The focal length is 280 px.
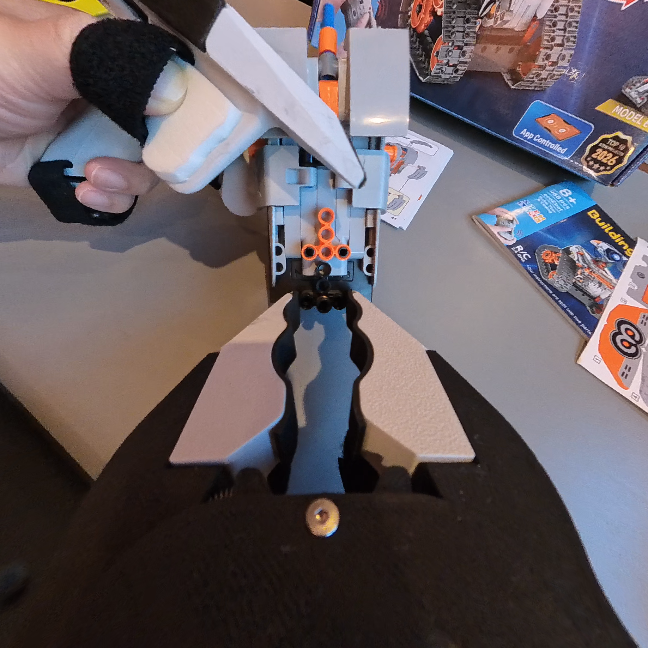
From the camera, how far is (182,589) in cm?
4.3

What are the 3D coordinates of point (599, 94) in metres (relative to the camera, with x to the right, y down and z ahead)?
(0.213, -0.177, 0.213)

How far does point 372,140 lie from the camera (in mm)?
126

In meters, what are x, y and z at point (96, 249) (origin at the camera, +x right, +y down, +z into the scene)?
(-0.146, -0.048, 0.184)

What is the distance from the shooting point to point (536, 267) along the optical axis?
0.217 metres

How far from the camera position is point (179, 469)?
0.206 feet

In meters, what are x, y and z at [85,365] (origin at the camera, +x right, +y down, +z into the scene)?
(-0.127, 0.022, 0.153)

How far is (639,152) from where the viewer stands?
22.0 cm

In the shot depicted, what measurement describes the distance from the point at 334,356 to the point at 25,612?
150 millimetres

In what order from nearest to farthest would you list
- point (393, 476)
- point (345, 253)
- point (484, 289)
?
point (393, 476) < point (345, 253) < point (484, 289)

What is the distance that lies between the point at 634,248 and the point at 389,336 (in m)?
0.288

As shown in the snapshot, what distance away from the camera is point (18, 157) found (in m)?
0.129

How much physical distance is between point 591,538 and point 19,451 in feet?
0.887

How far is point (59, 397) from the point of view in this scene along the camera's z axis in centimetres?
14.5

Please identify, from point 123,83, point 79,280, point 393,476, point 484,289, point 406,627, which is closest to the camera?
point 406,627

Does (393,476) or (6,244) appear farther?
(6,244)

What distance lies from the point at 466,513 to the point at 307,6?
0.565m

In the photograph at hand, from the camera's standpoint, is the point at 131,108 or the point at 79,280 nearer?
the point at 131,108

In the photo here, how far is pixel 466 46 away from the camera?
23.3 cm

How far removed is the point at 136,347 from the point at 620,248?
372mm

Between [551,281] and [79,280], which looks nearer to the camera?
[79,280]

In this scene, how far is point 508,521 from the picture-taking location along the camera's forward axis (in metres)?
0.053

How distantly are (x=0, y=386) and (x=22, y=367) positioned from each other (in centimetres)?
1.1
